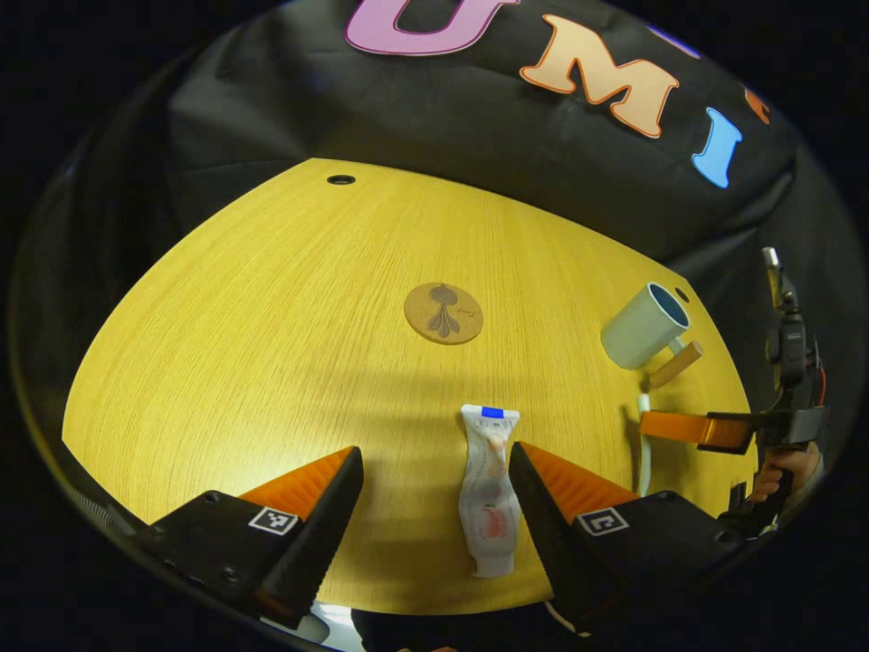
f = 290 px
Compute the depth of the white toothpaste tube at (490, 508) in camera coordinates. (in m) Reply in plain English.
0.162 m or so.
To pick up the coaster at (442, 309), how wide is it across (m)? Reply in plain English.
0.081 m wide.
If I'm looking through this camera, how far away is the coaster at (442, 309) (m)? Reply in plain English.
The coaster at (442, 309) sits about 0.291 m away.
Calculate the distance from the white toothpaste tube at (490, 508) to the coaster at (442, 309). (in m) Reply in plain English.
The distance is about 0.210 m.
